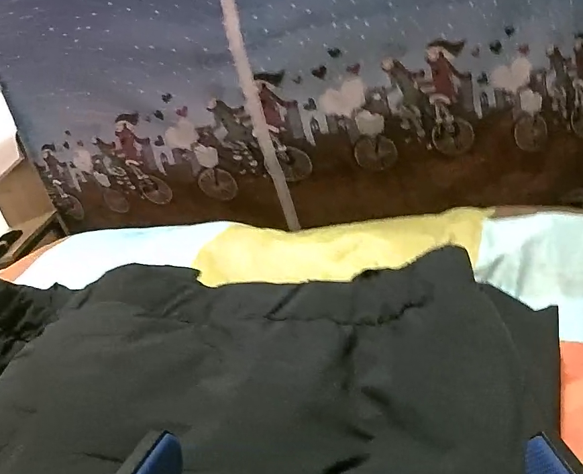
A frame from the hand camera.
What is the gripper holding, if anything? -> The gripper does not appear to be holding anything.
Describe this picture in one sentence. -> A large piece of black fabric, possibly a garment, lies on a white, yellow and orange cloth, with a backdrop patterned with bicycle riders and hearts behind it.
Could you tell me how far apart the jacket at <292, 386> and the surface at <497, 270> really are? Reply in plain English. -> Going straight from the jacket at <292, 386> to the surface at <497, 270> covers 22.4 cm.
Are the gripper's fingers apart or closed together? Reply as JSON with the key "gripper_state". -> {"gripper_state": "apart"}
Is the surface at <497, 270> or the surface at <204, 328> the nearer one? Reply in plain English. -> In this photo, of the surface at <497, 270> and the surface at <204, 328>, the one closer to the camera is the surface at <204, 328>.
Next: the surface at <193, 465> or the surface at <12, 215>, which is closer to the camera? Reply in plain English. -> Of the two, the surface at <193, 465> and the surface at <12, 215>, the one nearest the camera is the surface at <193, 465>.
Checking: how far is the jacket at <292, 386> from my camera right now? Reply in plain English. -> From the viewpoint of this photo, the jacket at <292, 386> is 20.2 cm away.
